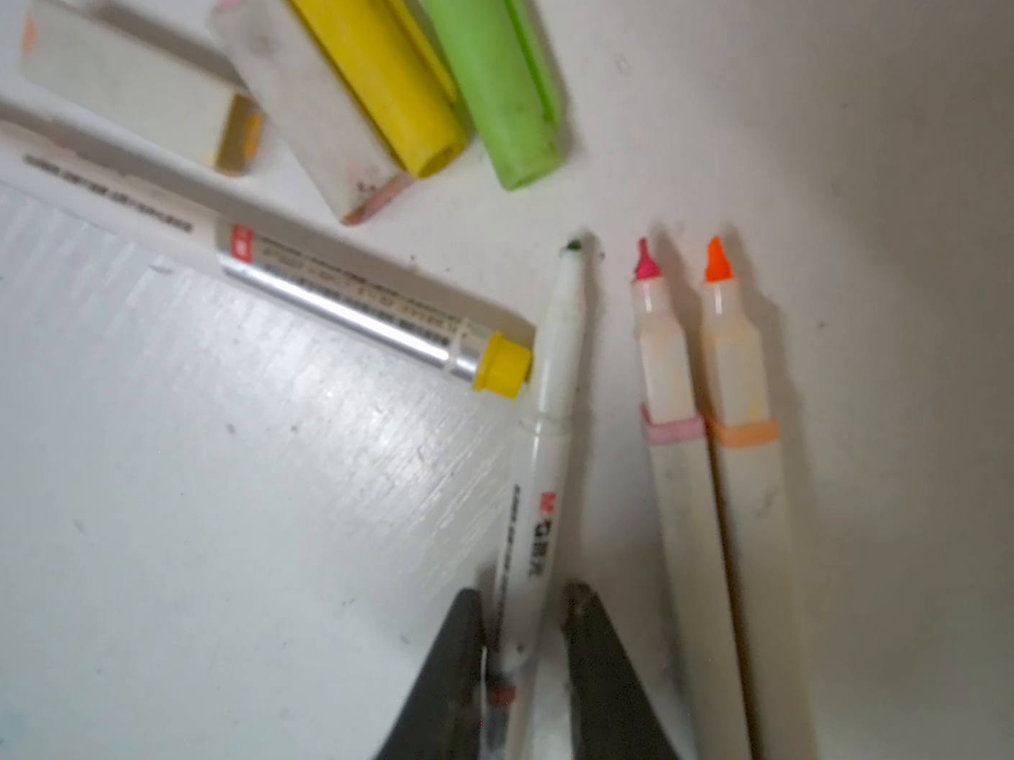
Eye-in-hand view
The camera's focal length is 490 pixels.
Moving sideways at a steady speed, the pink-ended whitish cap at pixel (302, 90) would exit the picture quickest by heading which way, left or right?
Left
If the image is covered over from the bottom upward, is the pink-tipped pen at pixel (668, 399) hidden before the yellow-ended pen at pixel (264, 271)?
Yes
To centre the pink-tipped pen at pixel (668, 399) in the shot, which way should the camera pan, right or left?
Right
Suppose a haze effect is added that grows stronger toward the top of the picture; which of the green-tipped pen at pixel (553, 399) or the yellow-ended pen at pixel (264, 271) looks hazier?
The yellow-ended pen
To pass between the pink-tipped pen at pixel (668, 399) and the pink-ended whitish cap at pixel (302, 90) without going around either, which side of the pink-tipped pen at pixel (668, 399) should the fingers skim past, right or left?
Left
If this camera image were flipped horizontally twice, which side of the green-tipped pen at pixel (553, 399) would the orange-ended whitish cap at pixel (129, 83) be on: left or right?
Left
